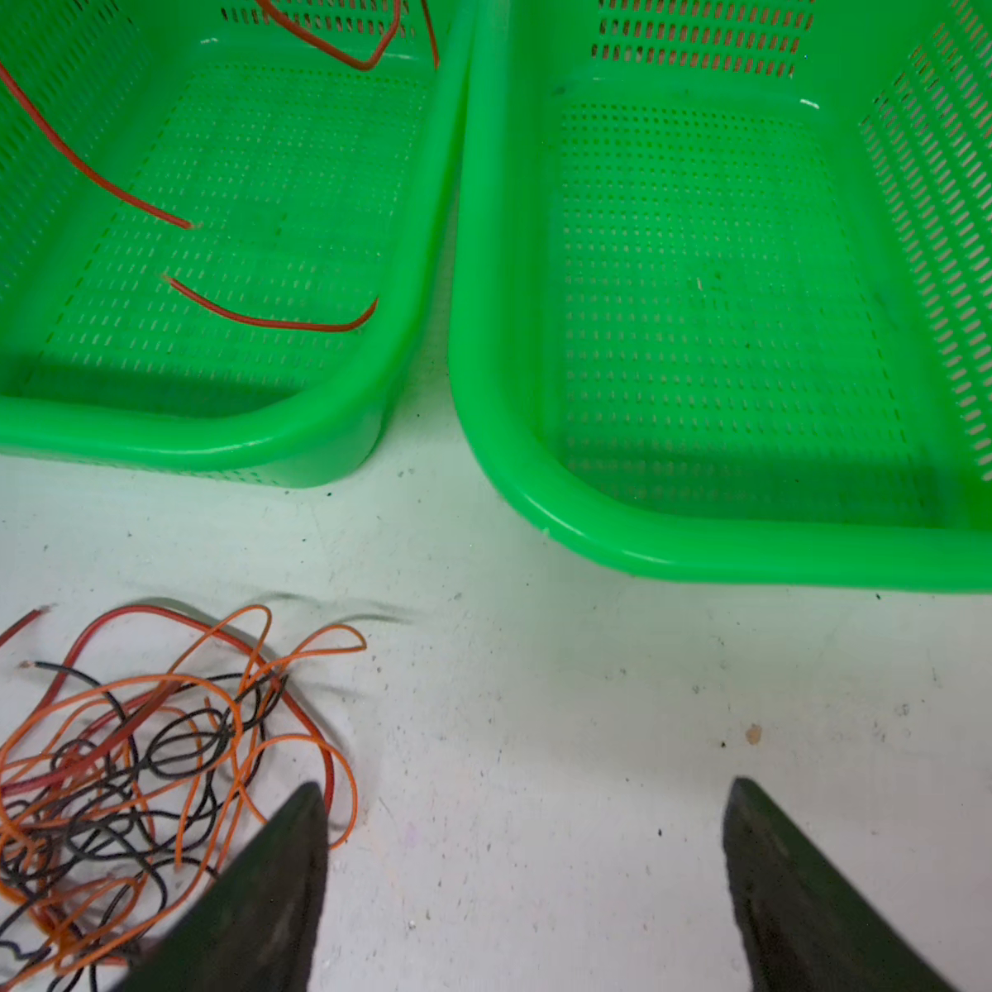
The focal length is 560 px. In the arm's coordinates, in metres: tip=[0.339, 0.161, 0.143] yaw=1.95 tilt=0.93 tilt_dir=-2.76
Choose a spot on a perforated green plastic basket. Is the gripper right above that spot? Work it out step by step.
Perforated green plastic basket: pixel (859, 336)
Spot straight below the gripper: (510, 798)
Offset right in the picture ≈ 0.186 m
Offset up in the picture ≈ 0.202 m
Picture right, in the arm's axes = (cos(yaw), sin(yaw)) = (cos(1.95), sin(1.95)) = (-0.370, 0.929)
Picture up, in the arm's axes = (-sin(yaw), cos(yaw)) = (-0.929, -0.370)
Move = offset right * picture right + offset up * picture up = 0.186 * (-0.370, 0.929) + 0.202 * (-0.929, -0.370) = (-0.256, 0.098) m
Target = tip + move = (0.339, 0.161) + (-0.256, 0.098) = (0.083, 0.259) m
Length of the move = sqrt((-0.256)^2 + 0.098^2) = 0.274 m
Lined up (within 0.02 m)? 0.274 >= 0.02, so no
